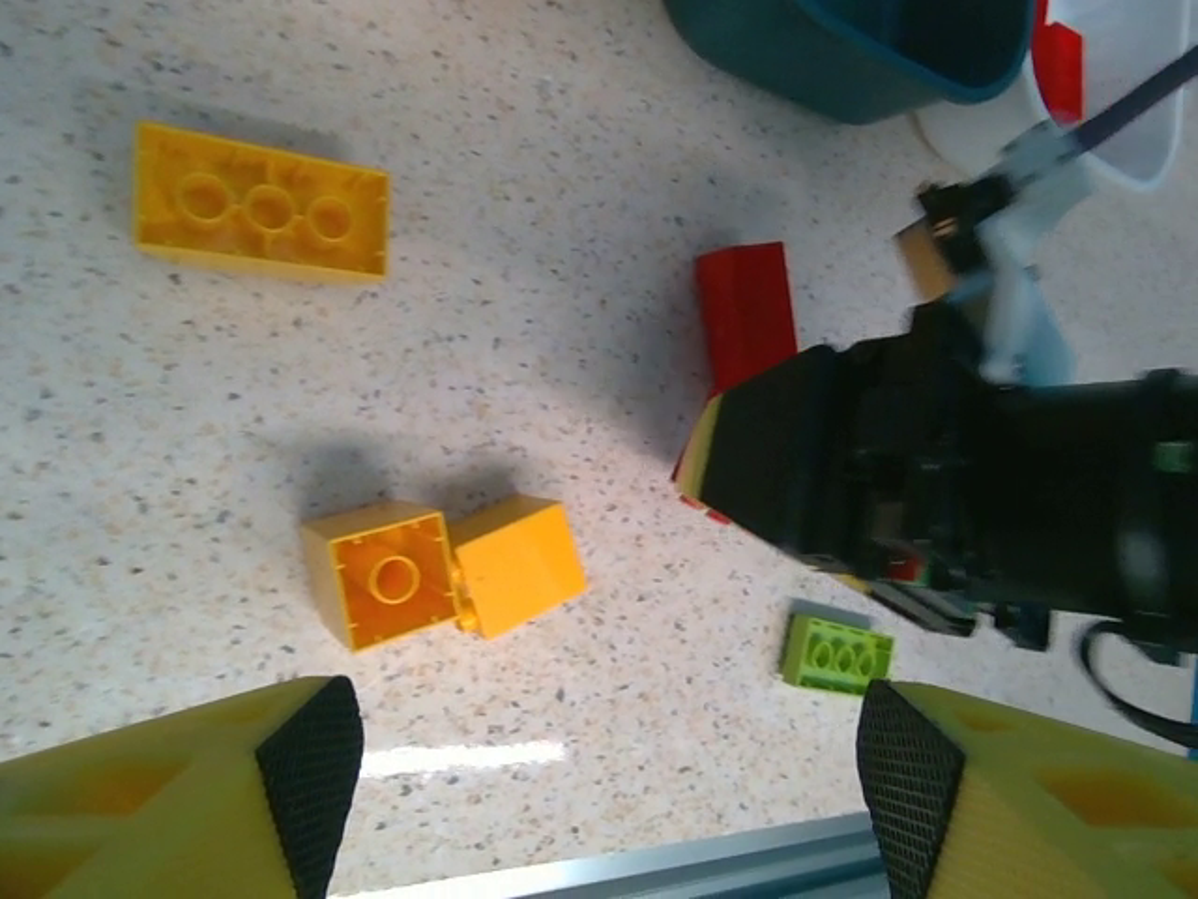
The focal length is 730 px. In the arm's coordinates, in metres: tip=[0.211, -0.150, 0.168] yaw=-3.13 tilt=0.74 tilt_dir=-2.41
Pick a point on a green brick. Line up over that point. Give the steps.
Green brick: pixel (830, 656)
Going straight down, the gripper lands at: (359, 573)
Offset right in the image ≈ 0.219 m
Offset up in the image ≈ -0.064 m
Image right, in the arm's axes = (cos(yaw), sin(yaw)) = (cos(-3.13), sin(-3.13)) = (-1.000, -0.012)
Image up, in the arm's axes = (-sin(yaw), cos(yaw)) = (0.012, -1.000)
Move = offset right · image right + offset up · image up = 0.219 · (-1.000, -0.012) + (-0.064) · (0.012, -1.000) = (-0.220, 0.061) m
Goal = tip + move = (0.211, -0.150) + (-0.220, 0.061) = (-0.009, -0.089) m
Distance to move = √((-0.220)² + 0.061²) = 0.228 m
Lined up before moving (within 0.02 m)? 0.228 ≥ 0.02, so no
